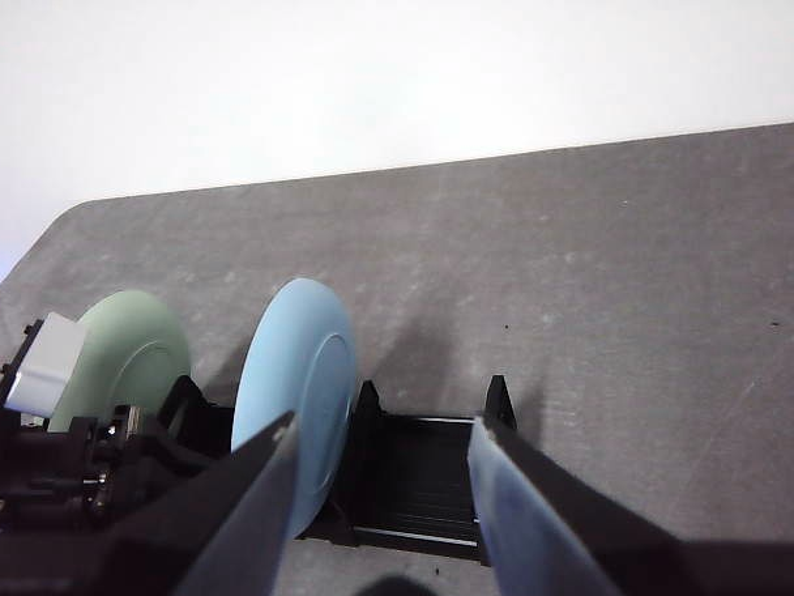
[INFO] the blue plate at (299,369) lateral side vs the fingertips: Left
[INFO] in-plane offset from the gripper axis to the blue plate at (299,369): Left 5.2cm / down 8.9cm
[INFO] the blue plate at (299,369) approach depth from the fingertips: 20.5cm
